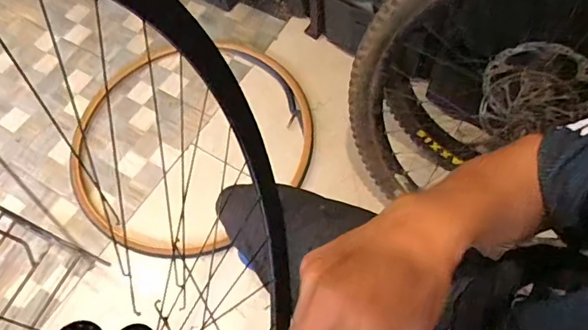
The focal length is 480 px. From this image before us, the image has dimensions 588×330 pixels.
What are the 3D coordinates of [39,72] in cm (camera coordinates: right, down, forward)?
(-76.9, -27.9, 143.5)

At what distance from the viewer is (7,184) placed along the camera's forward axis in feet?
4.324

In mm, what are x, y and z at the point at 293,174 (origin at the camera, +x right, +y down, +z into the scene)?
(-3, 27, 1316)

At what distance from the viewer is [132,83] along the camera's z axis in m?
1.379

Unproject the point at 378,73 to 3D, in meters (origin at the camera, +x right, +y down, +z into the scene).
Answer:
(0.172, -0.186, 0.965)

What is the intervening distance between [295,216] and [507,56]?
534 mm

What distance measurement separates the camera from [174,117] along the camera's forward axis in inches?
52.23

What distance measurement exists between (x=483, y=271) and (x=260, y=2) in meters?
1.282

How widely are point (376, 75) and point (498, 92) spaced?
0.768 feet

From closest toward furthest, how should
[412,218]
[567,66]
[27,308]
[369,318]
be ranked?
[369,318], [412,218], [567,66], [27,308]

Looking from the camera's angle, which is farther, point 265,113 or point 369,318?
point 265,113

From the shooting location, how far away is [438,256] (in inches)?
11.51

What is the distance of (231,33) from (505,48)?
34.36 inches

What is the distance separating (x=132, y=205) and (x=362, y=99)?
2.178 ft

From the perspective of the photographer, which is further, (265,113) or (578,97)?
(265,113)

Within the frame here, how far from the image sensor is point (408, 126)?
1.129 meters

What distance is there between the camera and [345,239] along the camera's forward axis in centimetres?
30.2

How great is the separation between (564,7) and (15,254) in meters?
1.283

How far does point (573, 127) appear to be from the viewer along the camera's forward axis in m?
0.396

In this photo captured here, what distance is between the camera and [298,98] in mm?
1329

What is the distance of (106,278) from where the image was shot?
114.5 cm

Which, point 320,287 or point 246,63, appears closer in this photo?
point 320,287

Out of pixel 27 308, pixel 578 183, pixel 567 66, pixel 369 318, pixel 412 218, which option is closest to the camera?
pixel 369 318
